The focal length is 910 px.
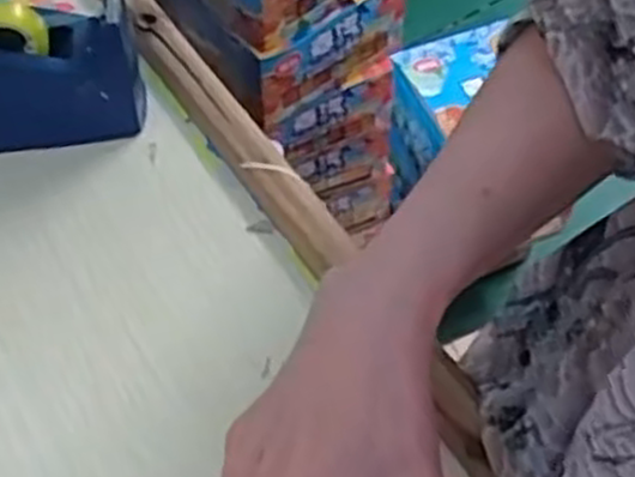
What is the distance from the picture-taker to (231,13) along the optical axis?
734 mm

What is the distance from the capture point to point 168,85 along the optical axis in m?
0.57

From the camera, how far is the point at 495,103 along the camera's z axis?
38.8 cm

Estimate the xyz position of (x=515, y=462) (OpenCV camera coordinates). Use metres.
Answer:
(0.082, 0.095, 0.404)

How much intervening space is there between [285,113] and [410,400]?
51.4 centimetres

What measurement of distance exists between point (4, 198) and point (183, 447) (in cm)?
19.7

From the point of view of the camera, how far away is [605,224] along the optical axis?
1.502 feet

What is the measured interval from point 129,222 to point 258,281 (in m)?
0.09

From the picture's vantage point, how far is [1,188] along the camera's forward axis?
0.53 metres

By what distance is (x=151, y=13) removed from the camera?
1.902 feet

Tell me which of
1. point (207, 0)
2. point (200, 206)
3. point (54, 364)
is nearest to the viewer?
point (54, 364)

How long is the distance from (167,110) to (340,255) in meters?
0.15

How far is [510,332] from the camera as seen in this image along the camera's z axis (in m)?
0.48

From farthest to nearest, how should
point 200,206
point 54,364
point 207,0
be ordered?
point 207,0 → point 200,206 → point 54,364

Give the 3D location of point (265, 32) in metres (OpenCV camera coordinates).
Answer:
(-0.042, -0.161, 0.722)

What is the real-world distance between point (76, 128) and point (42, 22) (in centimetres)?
6.8

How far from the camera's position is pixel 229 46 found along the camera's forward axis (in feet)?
2.51

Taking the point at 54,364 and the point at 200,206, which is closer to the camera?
the point at 54,364

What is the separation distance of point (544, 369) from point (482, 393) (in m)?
0.04

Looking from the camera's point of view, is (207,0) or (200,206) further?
(207,0)

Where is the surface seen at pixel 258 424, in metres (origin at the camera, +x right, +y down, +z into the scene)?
(-0.023, 0.070, 0.345)

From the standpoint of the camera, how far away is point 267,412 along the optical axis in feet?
1.13
